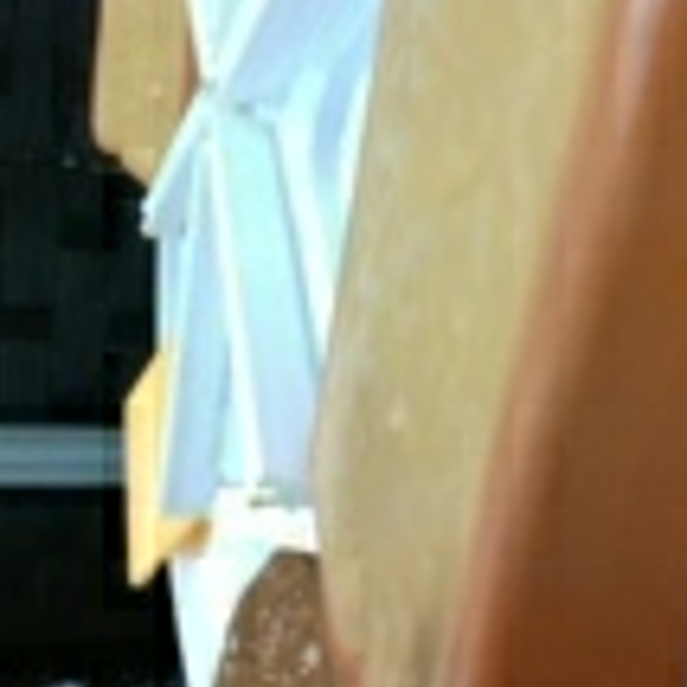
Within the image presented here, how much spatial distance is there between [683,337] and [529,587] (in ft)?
0.049

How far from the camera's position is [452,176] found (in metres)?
0.068

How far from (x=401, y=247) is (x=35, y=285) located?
0.653m

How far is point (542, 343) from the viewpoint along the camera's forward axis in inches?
1.83

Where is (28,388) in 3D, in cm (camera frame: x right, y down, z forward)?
(-23.2, 3.3, 72.8)

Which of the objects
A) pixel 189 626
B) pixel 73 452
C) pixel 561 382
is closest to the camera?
pixel 561 382

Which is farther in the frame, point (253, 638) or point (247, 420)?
point (253, 638)

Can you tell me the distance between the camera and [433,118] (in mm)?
76

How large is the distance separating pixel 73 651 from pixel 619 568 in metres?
0.892

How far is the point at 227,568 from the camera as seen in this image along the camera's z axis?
0.236m

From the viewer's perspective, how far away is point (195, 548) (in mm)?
260

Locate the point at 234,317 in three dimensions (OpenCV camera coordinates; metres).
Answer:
(-0.017, -0.004, 0.150)

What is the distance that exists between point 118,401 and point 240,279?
619mm

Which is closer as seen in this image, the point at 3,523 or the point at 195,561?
the point at 195,561

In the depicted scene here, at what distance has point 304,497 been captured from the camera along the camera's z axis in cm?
13.2

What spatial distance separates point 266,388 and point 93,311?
23.67 inches

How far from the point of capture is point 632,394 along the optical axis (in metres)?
0.045

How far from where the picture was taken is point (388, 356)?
0.279ft

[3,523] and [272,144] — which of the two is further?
[3,523]

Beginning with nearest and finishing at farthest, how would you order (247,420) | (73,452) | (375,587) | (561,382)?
1. (561,382)
2. (375,587)
3. (247,420)
4. (73,452)

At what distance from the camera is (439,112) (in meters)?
0.074

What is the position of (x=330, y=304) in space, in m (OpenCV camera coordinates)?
(-0.002, -0.006, 0.151)
